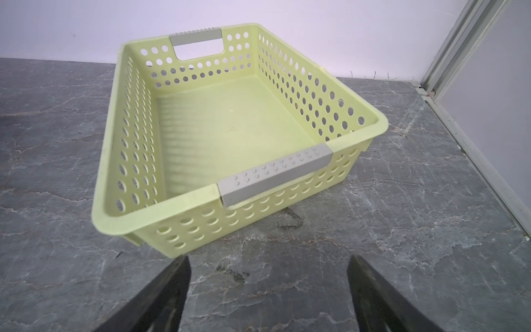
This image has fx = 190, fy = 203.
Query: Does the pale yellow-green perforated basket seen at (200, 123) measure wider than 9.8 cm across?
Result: Yes.
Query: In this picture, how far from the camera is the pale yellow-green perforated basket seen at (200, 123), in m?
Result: 0.27 m.
